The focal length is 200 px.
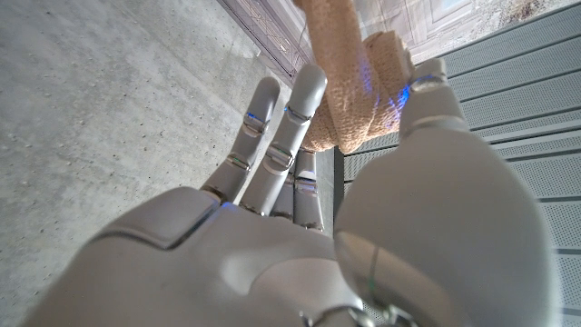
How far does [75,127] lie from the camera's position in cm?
40.6

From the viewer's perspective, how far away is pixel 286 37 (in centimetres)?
73.5

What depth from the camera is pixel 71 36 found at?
0.42m

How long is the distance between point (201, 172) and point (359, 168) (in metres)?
1.11

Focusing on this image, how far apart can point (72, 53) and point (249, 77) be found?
54.5cm

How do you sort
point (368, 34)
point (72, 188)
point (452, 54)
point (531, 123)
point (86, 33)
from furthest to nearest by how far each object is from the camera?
point (452, 54) > point (531, 123) > point (368, 34) > point (86, 33) > point (72, 188)

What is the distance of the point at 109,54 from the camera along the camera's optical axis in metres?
0.47

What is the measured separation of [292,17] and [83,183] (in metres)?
0.70

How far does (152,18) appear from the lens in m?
0.56

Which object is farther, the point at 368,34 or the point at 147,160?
the point at 368,34

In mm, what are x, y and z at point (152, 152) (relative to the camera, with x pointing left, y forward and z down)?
(363, 516, -44)

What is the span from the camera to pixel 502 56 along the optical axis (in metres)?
1.21

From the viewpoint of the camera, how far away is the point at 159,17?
0.58m

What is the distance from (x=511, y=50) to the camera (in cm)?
119.0

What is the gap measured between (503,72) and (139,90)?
5.807 feet

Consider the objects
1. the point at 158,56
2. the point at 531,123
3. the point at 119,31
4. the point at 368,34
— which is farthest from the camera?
the point at 531,123

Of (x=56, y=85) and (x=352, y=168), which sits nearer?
(x=56, y=85)

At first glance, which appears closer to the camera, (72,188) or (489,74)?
(72,188)

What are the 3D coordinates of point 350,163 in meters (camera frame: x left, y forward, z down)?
(-0.419, 1.494, -0.046)

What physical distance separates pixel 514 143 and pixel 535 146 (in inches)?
2.88

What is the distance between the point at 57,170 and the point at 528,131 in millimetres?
1771

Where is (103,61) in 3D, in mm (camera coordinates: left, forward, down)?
(430, 457, -229)

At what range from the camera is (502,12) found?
54.7 centimetres
